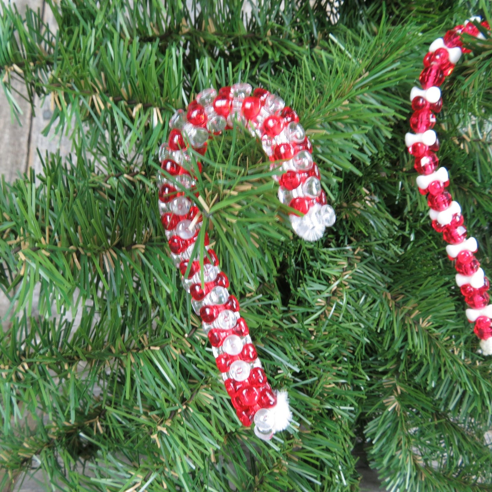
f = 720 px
Measured end to end, the white beaded candy cane ornament located at <189, 223> is approximately 0.094 m.
Width-wise, the white beaded candy cane ornament located at <189, 223> comes in at 0.046 m.
A straight line from the white beaded candy cane ornament located at <189, 223> to the clear glass bead located at <264, 423> would be 0.060 m long.
